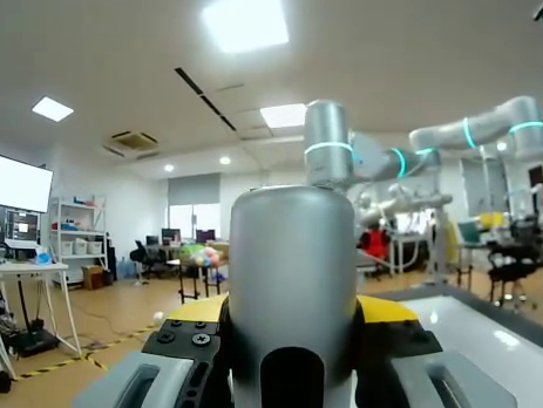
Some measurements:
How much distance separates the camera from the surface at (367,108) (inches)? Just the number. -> 122.3
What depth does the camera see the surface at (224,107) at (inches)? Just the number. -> 120.4
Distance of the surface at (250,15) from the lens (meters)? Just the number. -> 1.485
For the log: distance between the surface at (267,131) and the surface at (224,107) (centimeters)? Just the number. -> 104.3
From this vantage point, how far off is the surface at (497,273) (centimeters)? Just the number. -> 149.0
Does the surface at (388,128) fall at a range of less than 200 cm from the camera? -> no
